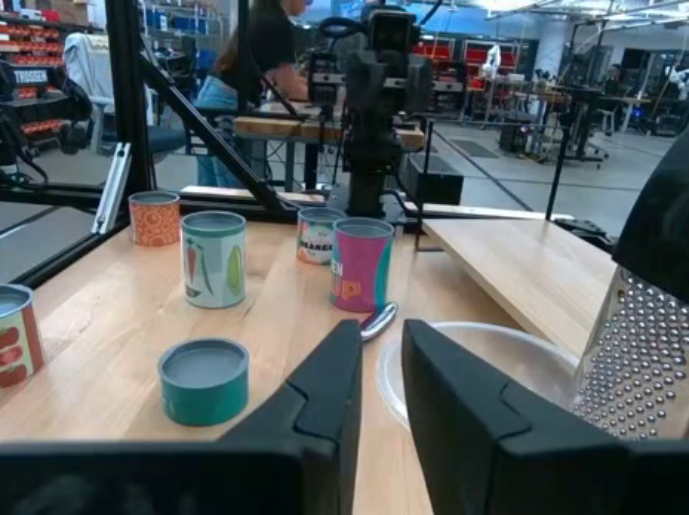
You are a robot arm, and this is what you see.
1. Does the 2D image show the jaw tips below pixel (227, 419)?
No.
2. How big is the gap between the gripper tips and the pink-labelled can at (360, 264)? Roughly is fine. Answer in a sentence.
The gap is 15 inches.
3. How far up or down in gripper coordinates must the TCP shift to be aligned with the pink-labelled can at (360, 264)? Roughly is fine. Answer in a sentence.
It's 4 inches down.
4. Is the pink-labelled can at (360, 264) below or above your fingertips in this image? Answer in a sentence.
In the image, the pink-labelled can at (360, 264) is above the fingertips.
